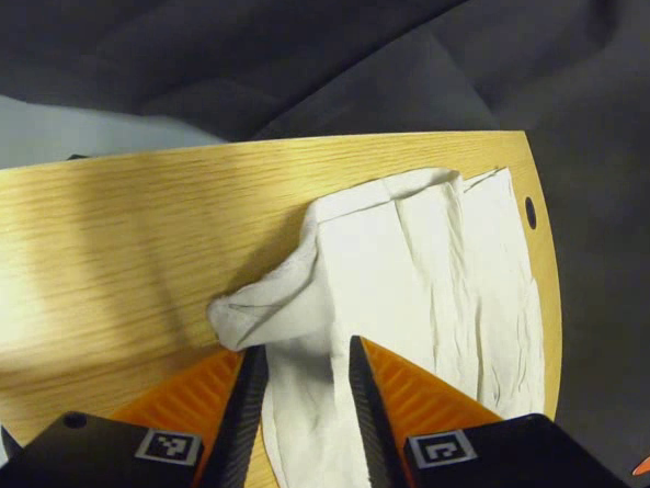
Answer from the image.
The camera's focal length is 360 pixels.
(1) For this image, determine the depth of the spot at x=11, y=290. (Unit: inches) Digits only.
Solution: 3
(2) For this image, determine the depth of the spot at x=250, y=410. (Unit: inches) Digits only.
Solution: 4
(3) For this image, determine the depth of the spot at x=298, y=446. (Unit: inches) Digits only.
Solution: 5
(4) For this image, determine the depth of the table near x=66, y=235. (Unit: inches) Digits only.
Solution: 4
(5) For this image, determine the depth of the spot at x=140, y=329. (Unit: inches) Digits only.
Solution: 4
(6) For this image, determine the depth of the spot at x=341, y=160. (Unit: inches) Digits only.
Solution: 7
